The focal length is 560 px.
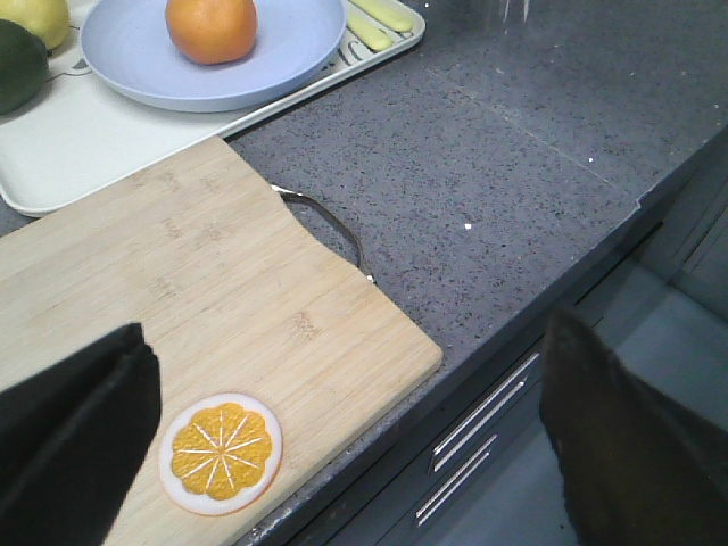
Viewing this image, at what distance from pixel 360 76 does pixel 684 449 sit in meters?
0.455

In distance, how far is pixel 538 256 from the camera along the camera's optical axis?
36.1cm

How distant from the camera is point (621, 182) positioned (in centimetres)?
40.3

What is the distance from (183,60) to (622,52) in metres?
0.391

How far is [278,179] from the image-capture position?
408 millimetres

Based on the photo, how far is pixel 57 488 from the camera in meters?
0.071

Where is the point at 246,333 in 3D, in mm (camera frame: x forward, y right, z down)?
(311, -66, 48)

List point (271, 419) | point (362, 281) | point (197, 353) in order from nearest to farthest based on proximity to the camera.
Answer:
point (271, 419), point (197, 353), point (362, 281)

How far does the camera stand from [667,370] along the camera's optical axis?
4.071 feet

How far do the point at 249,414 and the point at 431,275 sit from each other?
0.140 metres

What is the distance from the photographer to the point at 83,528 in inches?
3.05

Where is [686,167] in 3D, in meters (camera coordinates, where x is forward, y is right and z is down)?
(0.425, 0.243, -0.060)

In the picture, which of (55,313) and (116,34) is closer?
(55,313)

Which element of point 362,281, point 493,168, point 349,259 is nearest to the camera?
point 362,281

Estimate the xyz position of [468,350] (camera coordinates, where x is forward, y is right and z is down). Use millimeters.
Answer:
(318, 59, 59)

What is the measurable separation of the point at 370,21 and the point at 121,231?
312 millimetres

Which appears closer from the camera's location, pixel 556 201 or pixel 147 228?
pixel 147 228

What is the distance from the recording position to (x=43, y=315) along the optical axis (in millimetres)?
319

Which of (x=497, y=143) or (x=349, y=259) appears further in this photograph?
(x=497, y=143)

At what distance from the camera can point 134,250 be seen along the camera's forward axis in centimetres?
34.8

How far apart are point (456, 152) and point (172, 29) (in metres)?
0.250

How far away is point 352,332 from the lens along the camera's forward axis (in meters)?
0.311

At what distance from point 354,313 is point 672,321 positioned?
1.247 meters
